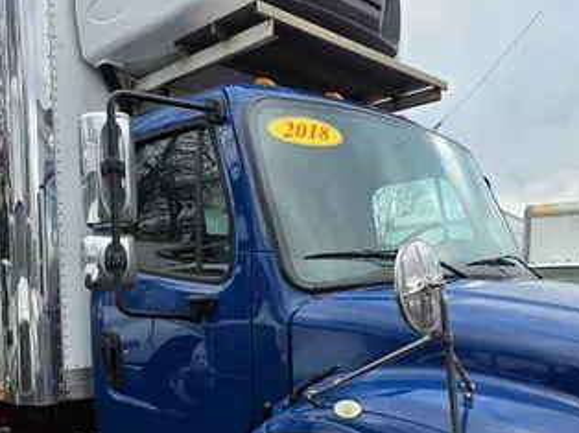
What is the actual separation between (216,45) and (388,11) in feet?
4.18

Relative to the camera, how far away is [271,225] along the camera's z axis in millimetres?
2654

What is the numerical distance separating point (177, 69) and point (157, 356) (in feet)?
4.47

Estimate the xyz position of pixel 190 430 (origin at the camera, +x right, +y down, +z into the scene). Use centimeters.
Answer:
(-41, 89, 289)

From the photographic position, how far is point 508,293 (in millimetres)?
2454

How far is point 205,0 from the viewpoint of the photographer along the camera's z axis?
10.7 ft

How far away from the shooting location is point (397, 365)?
222 centimetres

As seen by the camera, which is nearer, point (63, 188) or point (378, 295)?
point (378, 295)

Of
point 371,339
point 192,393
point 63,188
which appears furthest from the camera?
point 63,188

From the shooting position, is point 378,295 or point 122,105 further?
point 122,105

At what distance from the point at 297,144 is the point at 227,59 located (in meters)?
0.69

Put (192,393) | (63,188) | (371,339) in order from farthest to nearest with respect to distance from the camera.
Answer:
(63,188) > (192,393) > (371,339)

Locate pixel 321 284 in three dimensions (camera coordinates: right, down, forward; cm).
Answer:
(12, 25, 258)

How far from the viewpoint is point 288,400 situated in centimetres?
242

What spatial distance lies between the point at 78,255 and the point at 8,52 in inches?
40.8

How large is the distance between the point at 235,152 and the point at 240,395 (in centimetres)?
93

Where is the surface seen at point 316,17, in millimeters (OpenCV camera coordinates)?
(128, -926, 3555)

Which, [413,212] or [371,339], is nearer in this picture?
[371,339]

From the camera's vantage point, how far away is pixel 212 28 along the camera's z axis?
11.0 ft

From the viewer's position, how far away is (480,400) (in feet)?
6.29

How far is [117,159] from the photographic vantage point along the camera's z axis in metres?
2.59

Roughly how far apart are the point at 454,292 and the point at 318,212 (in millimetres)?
606

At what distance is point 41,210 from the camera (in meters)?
3.56
